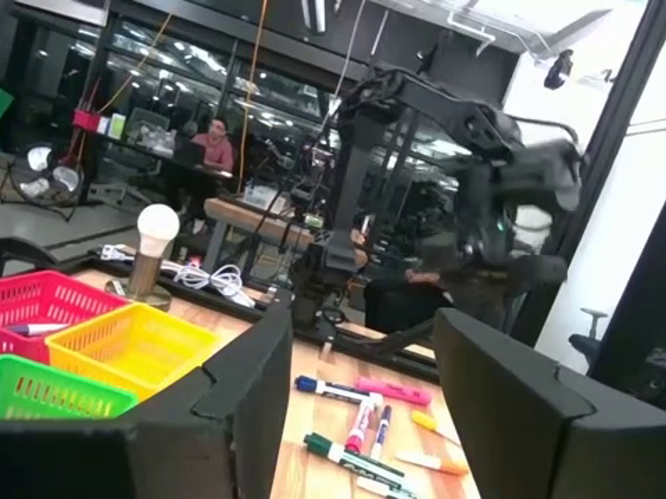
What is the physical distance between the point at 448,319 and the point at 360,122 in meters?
0.664

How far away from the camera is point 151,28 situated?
4.013m

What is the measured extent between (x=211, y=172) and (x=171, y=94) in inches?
36.09

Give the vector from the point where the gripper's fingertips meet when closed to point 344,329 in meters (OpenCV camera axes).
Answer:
(0.013, 0.124, 0.706)

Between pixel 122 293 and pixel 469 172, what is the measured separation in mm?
508

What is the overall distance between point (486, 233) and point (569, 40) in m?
4.242

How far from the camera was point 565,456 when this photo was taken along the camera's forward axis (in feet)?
0.195

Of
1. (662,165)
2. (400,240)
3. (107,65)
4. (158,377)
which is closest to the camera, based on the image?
(158,377)

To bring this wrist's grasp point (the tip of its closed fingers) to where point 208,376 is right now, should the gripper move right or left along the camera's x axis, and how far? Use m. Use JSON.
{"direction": "left", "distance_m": 0.028}

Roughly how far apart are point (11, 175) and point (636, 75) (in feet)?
14.097

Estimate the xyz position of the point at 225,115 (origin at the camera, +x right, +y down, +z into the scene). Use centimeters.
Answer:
(-97.8, -121.6, 408.3)

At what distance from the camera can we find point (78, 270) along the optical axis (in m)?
0.703

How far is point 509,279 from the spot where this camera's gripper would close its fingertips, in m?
0.417

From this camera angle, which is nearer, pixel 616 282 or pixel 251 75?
pixel 616 282

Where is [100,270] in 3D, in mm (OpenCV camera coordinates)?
(-387, 36, 740)

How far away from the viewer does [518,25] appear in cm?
402.4

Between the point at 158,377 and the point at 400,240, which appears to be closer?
the point at 158,377

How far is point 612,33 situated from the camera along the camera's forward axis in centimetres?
353.5

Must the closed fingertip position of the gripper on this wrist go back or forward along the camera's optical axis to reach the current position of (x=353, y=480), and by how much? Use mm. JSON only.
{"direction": "forward", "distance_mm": 328}

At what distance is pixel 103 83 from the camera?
399.5cm

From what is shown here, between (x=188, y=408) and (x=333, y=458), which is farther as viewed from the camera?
(x=333, y=458)

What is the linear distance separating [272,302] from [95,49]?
13.801 ft

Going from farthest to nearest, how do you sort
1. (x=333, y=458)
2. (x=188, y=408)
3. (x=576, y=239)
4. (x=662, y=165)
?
(x=662, y=165) > (x=576, y=239) > (x=333, y=458) > (x=188, y=408)

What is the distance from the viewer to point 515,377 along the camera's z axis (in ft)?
0.235

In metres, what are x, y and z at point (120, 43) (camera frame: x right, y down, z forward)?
(-1.916, -1.854, 4.006)

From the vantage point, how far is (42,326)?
500 millimetres

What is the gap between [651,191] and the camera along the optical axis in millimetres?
3464
